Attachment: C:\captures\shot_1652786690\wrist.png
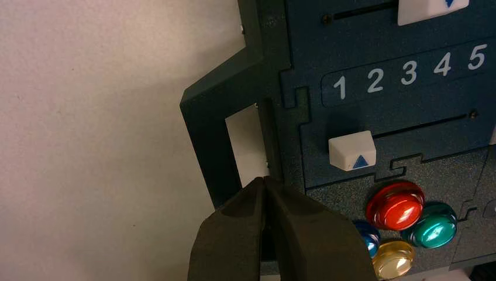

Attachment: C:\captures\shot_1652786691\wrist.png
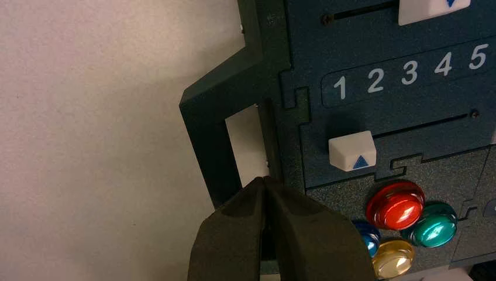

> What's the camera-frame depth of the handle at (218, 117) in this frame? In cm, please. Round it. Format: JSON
{"estimate_cm": 11}
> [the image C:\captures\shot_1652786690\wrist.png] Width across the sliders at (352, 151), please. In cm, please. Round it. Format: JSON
{"estimate_cm": 2}
